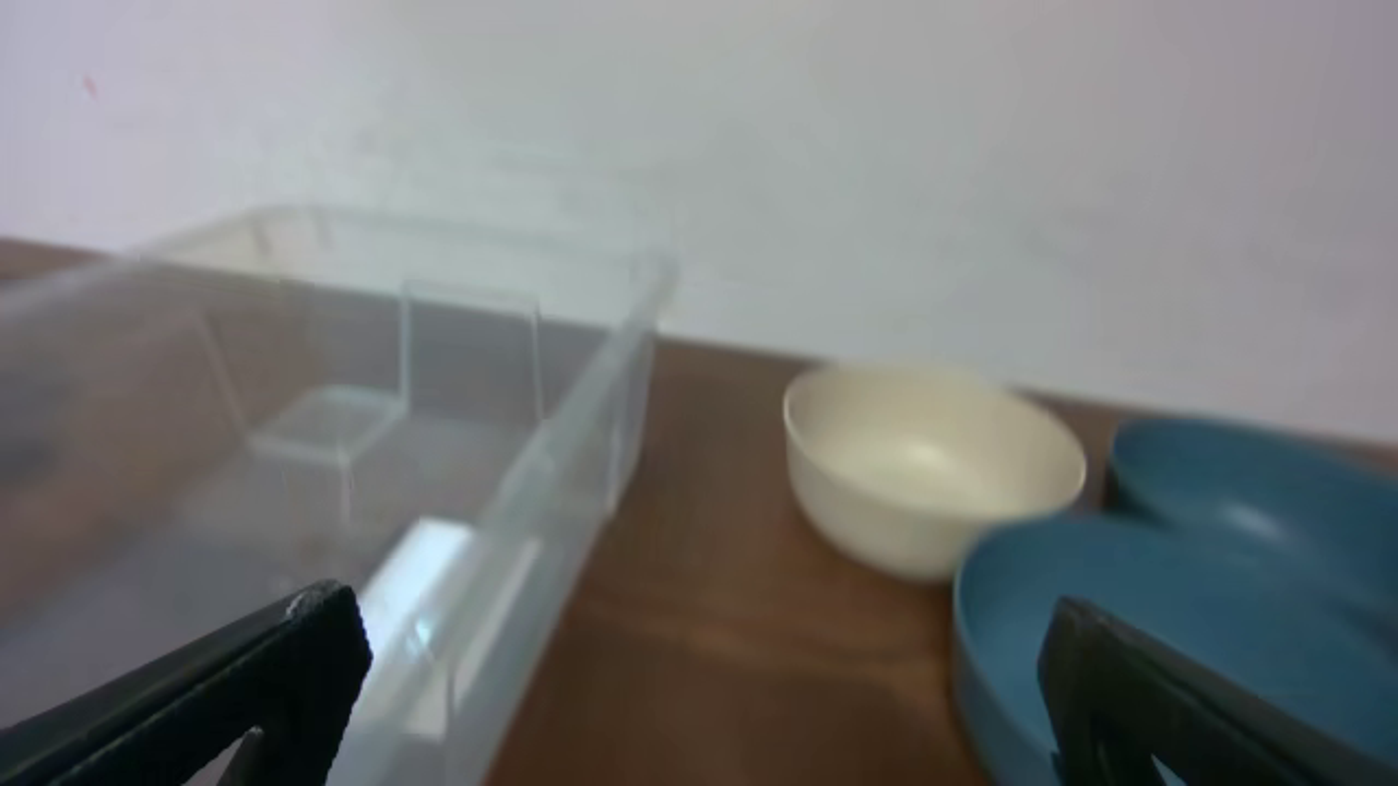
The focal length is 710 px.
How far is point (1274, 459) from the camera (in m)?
0.42
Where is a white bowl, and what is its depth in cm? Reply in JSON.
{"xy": [933, 459], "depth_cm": 47.8}
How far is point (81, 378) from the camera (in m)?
0.33
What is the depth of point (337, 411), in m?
0.47
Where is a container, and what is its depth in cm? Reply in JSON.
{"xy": [322, 391], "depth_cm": 48.1}
